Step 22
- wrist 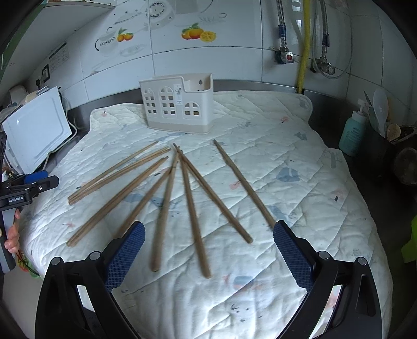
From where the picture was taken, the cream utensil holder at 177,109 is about 35 centimetres away.
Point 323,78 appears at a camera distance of 34 centimetres.
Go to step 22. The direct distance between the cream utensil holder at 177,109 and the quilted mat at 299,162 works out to 29 centimetres.
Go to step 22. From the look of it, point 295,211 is 19 centimetres from the camera.
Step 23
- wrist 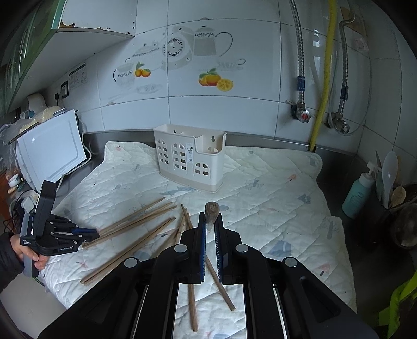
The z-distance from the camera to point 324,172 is 42 centimetres.
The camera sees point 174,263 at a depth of 6 centimetres.
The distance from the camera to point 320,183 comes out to 43 centimetres.
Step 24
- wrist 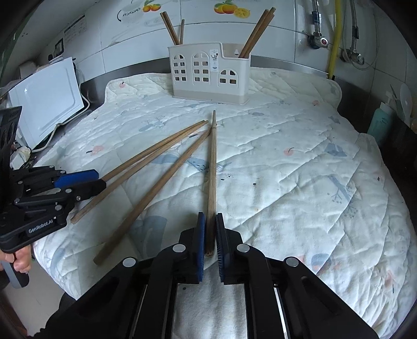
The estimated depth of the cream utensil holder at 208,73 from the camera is 30 centimetres.
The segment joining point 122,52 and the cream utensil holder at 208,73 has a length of 38 centimetres.
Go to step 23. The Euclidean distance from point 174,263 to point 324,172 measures 53 centimetres.
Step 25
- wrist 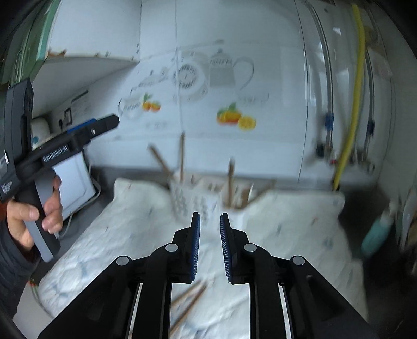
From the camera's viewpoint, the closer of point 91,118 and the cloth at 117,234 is the cloth at 117,234.
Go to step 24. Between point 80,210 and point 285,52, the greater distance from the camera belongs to point 285,52.
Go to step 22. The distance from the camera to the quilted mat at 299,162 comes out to 27 centimetres.
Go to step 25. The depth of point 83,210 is 52 centimetres.
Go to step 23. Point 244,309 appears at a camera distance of 17 centimetres.
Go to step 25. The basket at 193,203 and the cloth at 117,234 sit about 25 centimetres from each other.
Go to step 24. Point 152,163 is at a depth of 18 centimetres.
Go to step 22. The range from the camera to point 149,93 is 35 centimetres.
